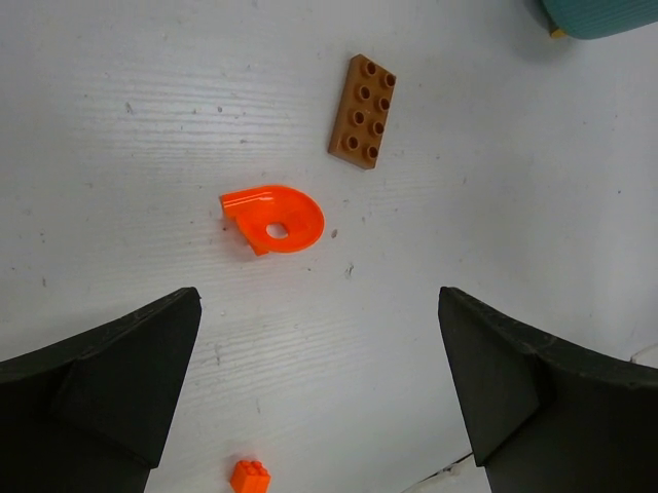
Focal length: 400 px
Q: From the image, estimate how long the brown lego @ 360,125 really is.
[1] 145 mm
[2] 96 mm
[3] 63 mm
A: [3] 63 mm
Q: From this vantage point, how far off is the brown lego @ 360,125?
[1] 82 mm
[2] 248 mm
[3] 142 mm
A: [2] 248 mm
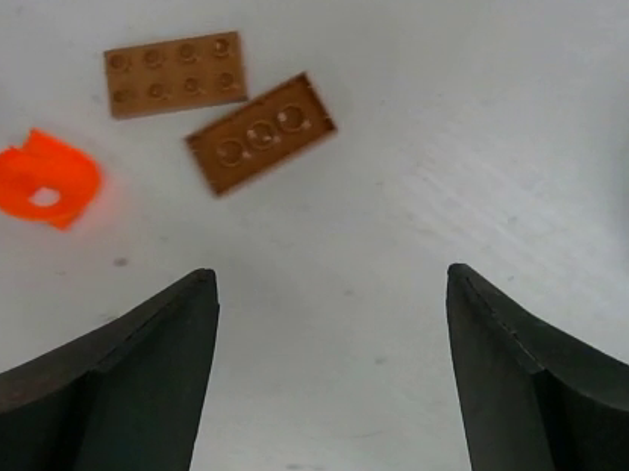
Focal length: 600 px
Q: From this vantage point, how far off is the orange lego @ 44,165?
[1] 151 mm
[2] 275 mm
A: [2] 275 mm
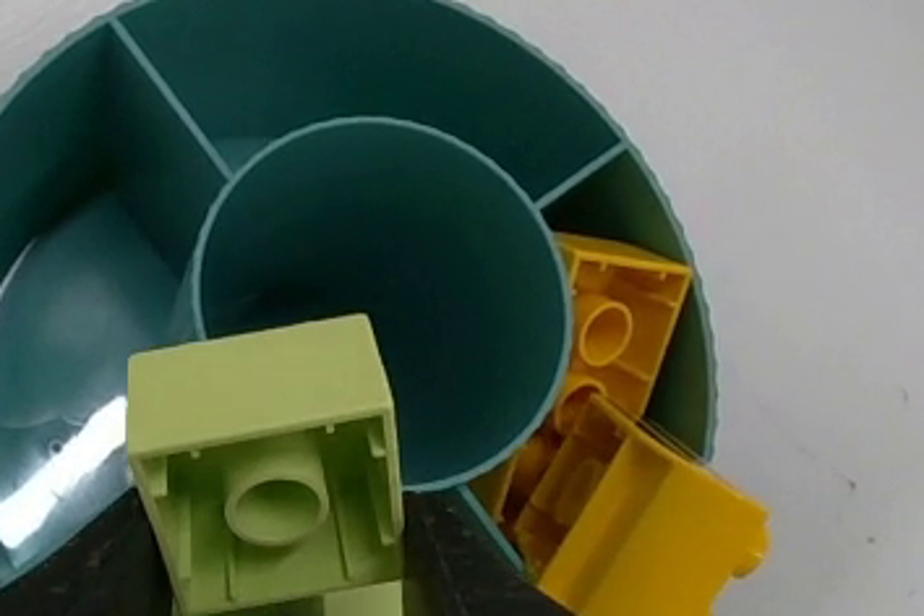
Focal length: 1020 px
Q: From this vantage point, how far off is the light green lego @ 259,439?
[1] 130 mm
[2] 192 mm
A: [1] 130 mm
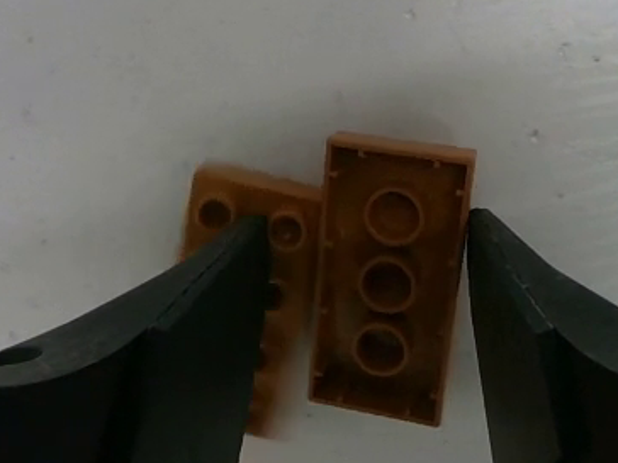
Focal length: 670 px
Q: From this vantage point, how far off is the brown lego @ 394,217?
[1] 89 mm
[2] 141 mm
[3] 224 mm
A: [2] 141 mm
